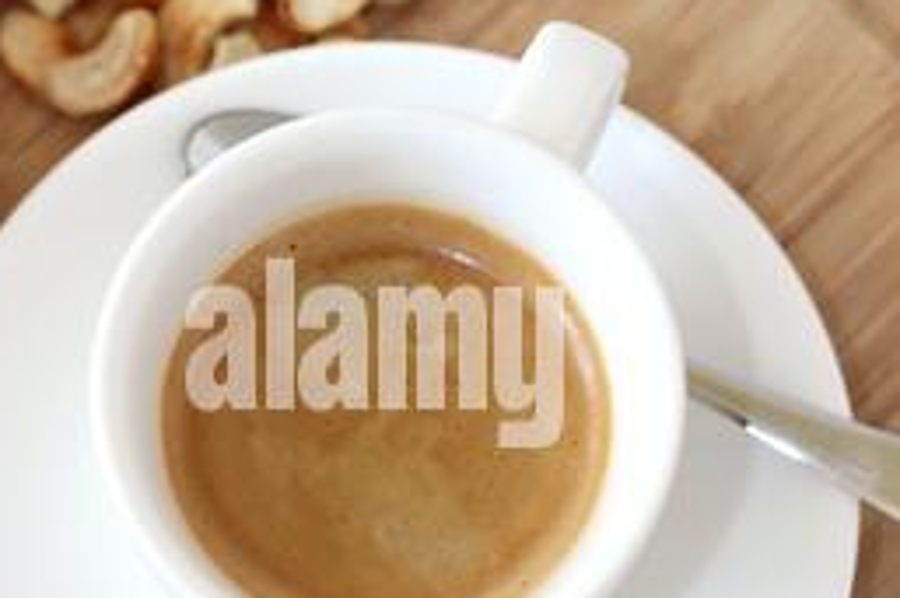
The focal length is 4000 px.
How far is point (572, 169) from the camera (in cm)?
49.8
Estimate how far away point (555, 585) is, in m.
0.498
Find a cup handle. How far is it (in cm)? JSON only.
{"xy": [565, 92], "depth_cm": 49.3}
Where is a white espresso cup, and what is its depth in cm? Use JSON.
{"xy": [442, 180], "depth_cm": 51.1}
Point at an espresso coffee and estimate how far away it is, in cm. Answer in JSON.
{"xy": [376, 466], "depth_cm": 51.1}
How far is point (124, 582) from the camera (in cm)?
51.8
